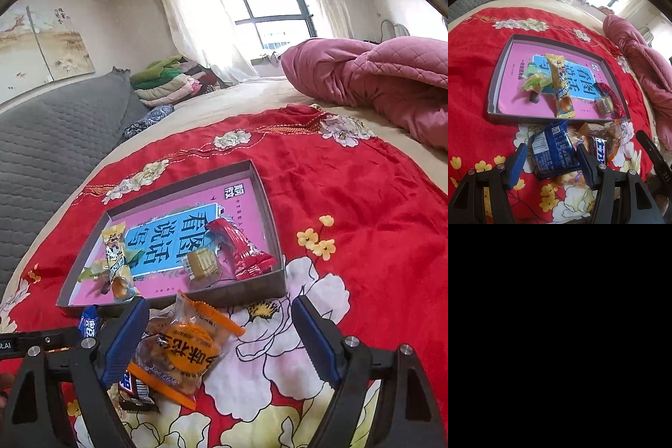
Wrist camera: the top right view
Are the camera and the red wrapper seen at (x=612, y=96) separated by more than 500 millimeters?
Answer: No.
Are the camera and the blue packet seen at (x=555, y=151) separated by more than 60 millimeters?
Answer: Yes.
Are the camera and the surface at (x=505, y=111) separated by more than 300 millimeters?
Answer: No.
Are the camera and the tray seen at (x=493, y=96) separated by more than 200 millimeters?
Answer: No.
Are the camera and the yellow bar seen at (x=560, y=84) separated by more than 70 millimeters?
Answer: Yes.
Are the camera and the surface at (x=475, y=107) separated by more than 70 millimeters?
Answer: Yes.
